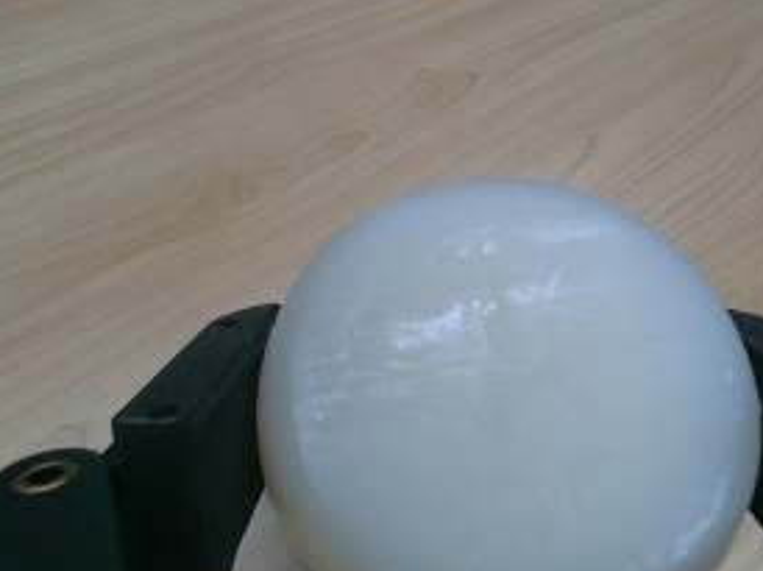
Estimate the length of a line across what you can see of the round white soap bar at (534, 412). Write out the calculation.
True size ≈ 6.2 cm
Edge pixels: (260, 412), (758, 412)
Size in the image = 758 - 260 = 498 px
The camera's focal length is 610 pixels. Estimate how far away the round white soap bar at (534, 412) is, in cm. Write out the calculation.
Depth = focal length · true size / size in the image = 610 · 6.2 / 498 = 7.6 cm
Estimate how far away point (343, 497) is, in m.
0.069
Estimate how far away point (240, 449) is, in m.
0.078
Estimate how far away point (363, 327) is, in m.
0.075
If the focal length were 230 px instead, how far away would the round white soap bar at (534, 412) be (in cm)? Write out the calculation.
Depth = focal length · true size / size in the image = 230 · 6.2 / 498 = 2.9 cm
